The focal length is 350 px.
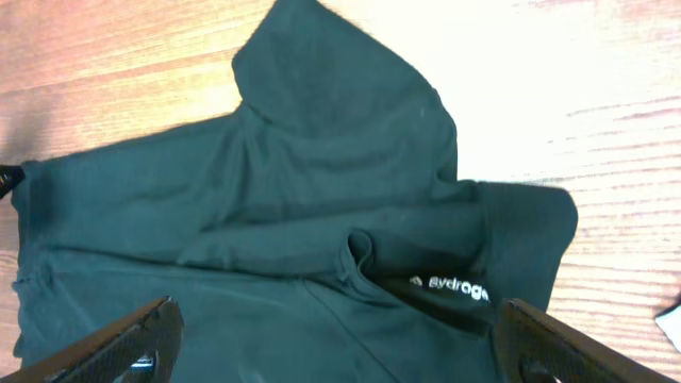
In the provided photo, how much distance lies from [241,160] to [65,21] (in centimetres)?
31.0

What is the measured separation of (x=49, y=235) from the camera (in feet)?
1.418

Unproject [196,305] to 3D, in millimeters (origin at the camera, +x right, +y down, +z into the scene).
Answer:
(-151, 124, 368)

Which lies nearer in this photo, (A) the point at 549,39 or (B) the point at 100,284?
(A) the point at 549,39

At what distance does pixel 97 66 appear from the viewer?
0.413 m

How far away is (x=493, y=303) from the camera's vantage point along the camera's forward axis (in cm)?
26.0

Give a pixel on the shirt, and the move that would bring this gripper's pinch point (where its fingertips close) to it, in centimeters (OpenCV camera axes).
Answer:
(298,213), offset (-3.8, -1.2, 24.1)

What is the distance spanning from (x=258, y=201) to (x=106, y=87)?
243 mm

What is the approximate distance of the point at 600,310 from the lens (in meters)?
0.264

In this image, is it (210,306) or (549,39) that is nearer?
(549,39)

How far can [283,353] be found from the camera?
0.338 meters

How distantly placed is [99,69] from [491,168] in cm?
45.1

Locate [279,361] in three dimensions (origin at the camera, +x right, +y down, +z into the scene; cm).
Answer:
(-5.7, 16.9, 34.0)

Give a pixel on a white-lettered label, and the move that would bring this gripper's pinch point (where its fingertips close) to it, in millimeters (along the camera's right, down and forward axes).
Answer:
(452, 287), offset (88, 39, 166)

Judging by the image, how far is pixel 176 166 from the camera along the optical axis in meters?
0.378

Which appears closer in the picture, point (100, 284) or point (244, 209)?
point (244, 209)

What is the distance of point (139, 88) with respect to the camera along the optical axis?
1.291ft

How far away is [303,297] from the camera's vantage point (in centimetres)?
32.3

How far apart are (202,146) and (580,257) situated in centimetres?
36.3
